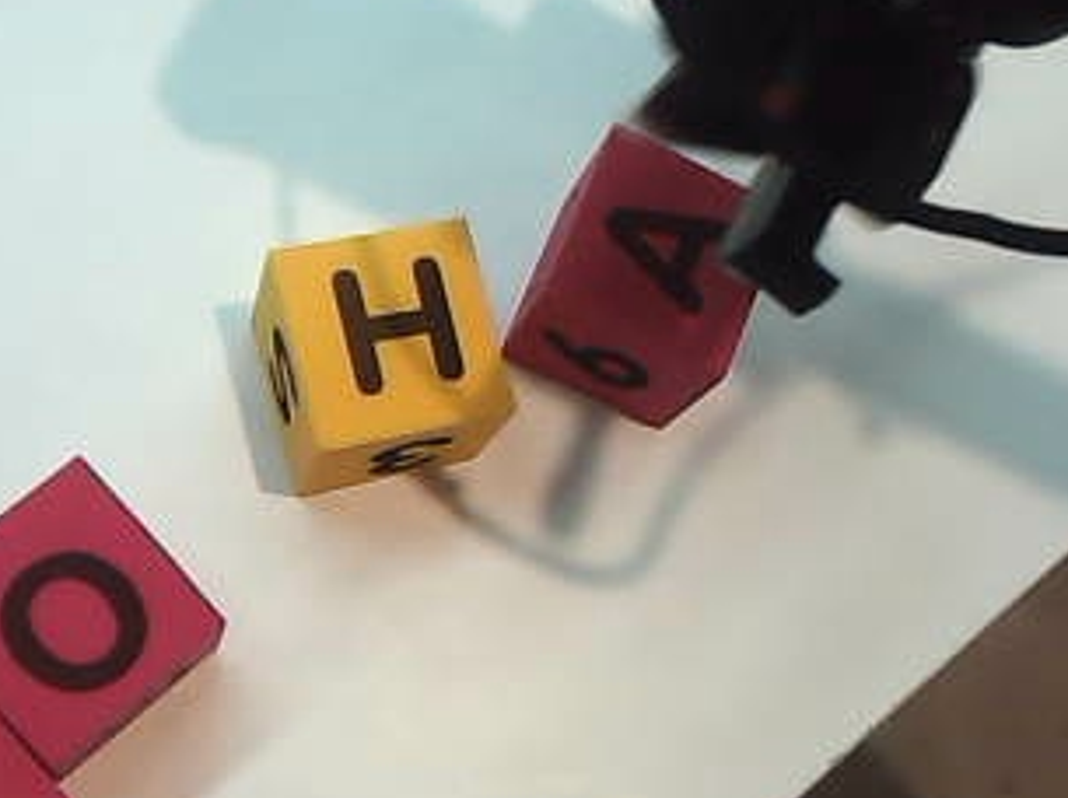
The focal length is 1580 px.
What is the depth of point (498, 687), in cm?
42.4
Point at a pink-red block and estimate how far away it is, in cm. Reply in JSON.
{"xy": [632, 316], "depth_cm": 39.4}
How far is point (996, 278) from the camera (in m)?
0.479
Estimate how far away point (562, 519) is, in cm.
43.6
